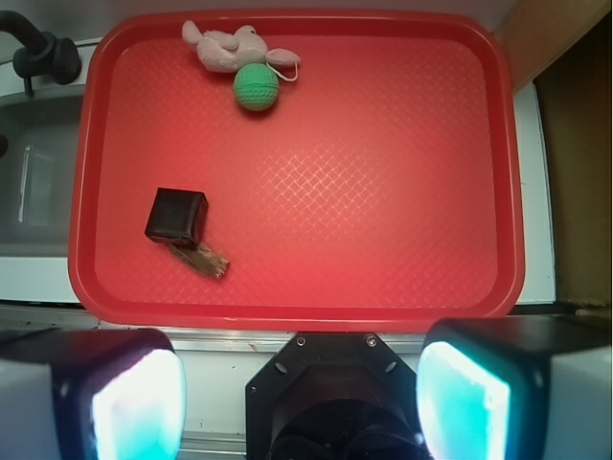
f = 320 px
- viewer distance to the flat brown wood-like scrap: 28.5 cm
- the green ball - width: 4.2 cm
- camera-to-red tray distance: 29.3 cm
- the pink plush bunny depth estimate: 29.0 cm
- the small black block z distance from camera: 27.2 cm
